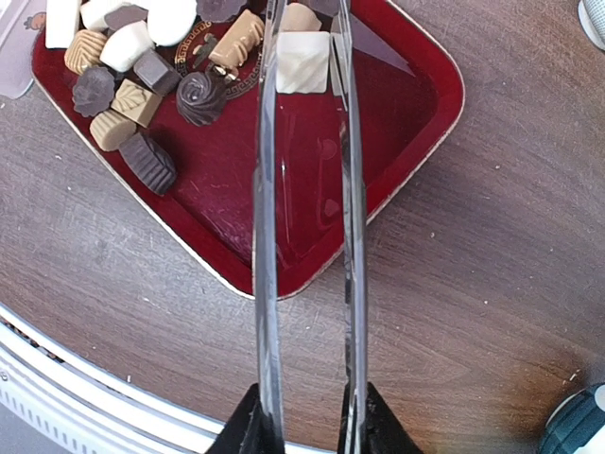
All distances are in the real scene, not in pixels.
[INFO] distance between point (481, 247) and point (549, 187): 69 mm.
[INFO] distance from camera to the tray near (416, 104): 165 mm.
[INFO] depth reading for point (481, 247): 177 mm.
